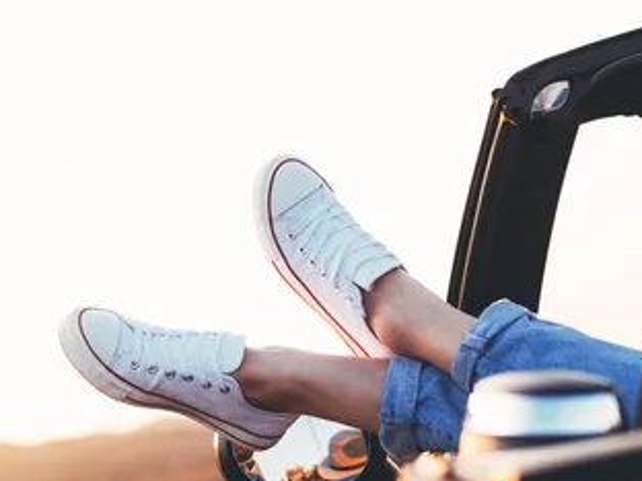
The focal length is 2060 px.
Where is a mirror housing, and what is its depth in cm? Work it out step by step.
Position in the image: (311, 469)
Edges: (219, 467), (398, 471)
Size in the image = √((398 − 219)² + (471 − 467)²) = 179 px
Physical size ≈ 19.1 cm
Depth = focal length × physical size ÷ size in the image = 2060 × 19.1 ÷ 179 = 219.8 cm
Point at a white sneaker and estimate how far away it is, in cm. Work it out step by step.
Position in the image: (169, 373)
Edges: (60, 323), (291, 424)
Size in the image = √((291 − 60)² + (424 − 323)²) = 252 px
Physical size ≈ 27.5 cm
Depth = focal length × physical size ÷ size in the image = 2060 × 27.5 ÷ 252 = 224.8 cm
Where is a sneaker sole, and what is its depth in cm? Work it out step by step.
Position in the image: (140, 395)
Edges: (60, 342), (260, 451)
Size in the image = √((260 − 60)² + (451 − 342)²) = 228 px
Physical size ≈ 25.1 cm
Depth = focal length × physical size ÷ size in the image = 2060 × 25.1 ÷ 228 = 226.8 cm
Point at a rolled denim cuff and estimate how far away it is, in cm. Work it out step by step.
Position in the image: (400, 410)
Edges: (398, 461), (404, 358)
Size in the image = √((404 − 398)² + (461 − 358)²) = 103 px
Physical size ≈ 10.4 cm
Depth = focal length × physical size ÷ size in the image = 2060 × 10.4 ÷ 103 = 208.0 cm
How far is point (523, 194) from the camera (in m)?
2.241
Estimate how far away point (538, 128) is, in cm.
218.6
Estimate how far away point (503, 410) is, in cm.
131.7
